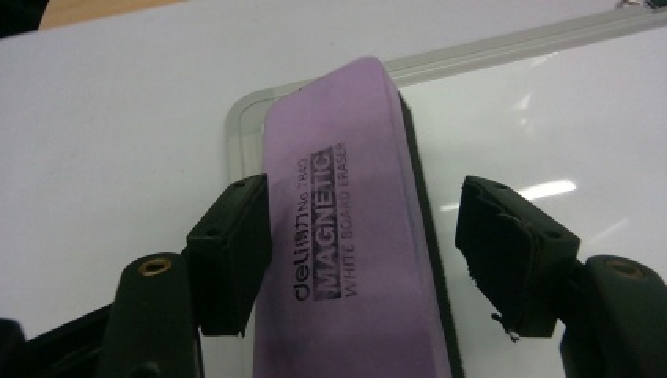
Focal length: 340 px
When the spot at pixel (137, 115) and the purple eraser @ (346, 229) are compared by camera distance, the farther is the spot at pixel (137, 115).
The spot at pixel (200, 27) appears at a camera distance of 21.9 cm.
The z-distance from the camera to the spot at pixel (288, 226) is 8.7 cm.
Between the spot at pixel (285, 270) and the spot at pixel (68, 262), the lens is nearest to the spot at pixel (285, 270).
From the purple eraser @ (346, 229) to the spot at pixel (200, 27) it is 19.9 cm.
